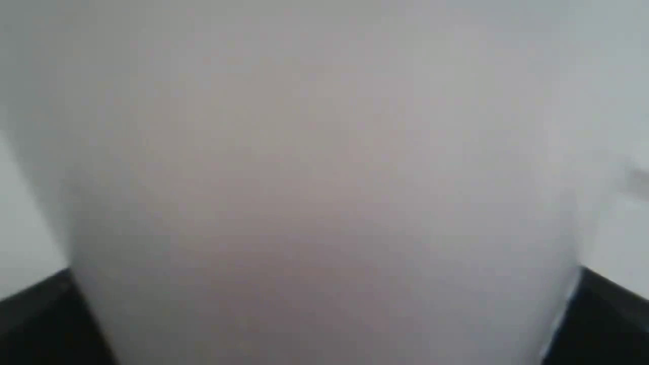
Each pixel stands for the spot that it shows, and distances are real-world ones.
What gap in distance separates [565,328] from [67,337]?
0.102m

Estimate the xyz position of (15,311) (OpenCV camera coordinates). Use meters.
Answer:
(-0.052, 0.024, 0.077)

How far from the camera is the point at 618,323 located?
3.19 inches

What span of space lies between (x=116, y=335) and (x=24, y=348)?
3.0 centimetres

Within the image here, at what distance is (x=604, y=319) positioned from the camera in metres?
0.085

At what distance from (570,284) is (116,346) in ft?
0.336

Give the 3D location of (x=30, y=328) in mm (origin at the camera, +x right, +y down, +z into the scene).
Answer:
(-50, 27, 77)

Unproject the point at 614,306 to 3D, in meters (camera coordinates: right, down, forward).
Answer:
(0.053, 0.024, 0.083)

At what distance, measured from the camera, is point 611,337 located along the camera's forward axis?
3.27 inches

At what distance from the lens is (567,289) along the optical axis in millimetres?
99

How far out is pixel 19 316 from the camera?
2.99 inches

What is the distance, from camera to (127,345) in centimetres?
10.9

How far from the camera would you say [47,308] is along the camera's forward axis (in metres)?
0.082

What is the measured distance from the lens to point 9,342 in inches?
2.83

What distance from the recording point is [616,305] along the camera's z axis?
0.271 ft
